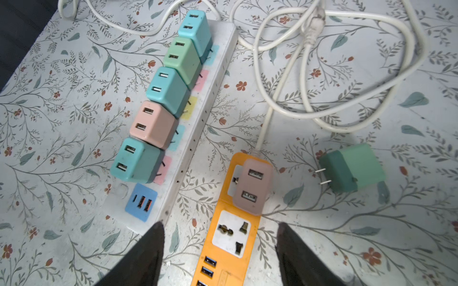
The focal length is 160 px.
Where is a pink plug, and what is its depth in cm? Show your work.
Position in the image: (251, 186)
Endpoints: (243, 209), (259, 161)
Size in the image = √((259 - 243)² + (209 - 161)²) = 51 px
Actual size ≈ 4.0 cm
Depth = focal length × actual size / size in the image = 160 × 4.0 / 51 = 12.5 cm
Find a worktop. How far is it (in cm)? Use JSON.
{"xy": [322, 235], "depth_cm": 18.2}
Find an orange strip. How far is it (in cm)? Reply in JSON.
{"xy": [231, 274], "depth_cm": 16.1}
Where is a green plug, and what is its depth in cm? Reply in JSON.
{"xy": [351, 168], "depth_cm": 17.1}
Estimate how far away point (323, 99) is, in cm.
22.4
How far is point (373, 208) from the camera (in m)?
0.180
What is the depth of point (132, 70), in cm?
30.0
